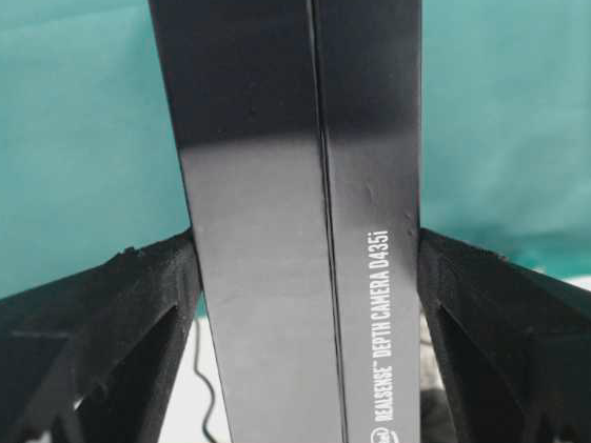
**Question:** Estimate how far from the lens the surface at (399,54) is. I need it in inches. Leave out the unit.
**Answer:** 5.3

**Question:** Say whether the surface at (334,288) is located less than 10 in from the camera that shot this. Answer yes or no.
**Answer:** yes

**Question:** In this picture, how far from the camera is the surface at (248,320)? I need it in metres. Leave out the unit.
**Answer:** 0.161

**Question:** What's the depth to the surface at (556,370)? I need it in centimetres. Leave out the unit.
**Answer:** 8.6

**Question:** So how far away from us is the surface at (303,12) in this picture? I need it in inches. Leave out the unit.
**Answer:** 5.1

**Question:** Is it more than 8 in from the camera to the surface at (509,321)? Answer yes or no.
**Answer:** no

